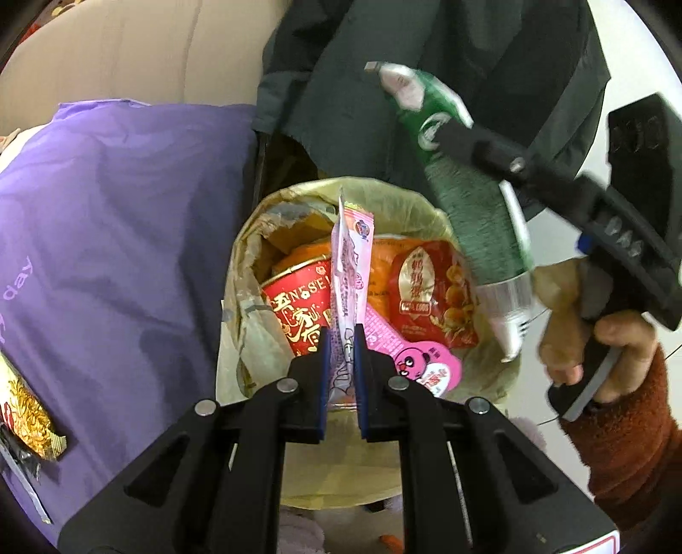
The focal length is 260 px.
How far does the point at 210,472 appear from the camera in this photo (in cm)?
4.7

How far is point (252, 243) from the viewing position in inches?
5.75

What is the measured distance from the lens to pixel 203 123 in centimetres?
32.0

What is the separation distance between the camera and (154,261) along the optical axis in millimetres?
172

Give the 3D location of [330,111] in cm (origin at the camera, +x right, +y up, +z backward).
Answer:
(-1.1, 22.7, -32.0)

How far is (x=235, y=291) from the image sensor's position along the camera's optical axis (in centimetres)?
12.7

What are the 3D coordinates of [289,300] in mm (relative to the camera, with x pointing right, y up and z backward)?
(-26, -15, -138)

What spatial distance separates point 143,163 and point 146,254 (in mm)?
155

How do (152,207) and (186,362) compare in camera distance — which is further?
(152,207)

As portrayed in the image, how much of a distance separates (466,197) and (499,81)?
0.288 meters

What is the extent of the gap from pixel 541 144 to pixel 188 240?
18.16 inches

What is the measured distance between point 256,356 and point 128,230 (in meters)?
0.181

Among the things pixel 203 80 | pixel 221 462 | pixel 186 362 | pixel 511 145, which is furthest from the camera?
pixel 203 80

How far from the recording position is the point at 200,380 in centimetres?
15.4

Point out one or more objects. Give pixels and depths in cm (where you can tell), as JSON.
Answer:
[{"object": "thin pink wrapper", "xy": [351, 273], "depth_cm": 12.7}, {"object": "gold snack wrapper", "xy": [26, 414]}, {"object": "red noodle cup", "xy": [301, 313], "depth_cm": 13.6}, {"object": "purple sheet", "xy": [111, 239]}, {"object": "pink pouch", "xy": [422, 365], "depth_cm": 13.9}, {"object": "orange-red snack bag", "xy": [431, 290], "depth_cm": 16.8}]

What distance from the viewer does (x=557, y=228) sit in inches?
21.88

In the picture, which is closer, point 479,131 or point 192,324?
point 479,131

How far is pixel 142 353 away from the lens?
13.3 cm
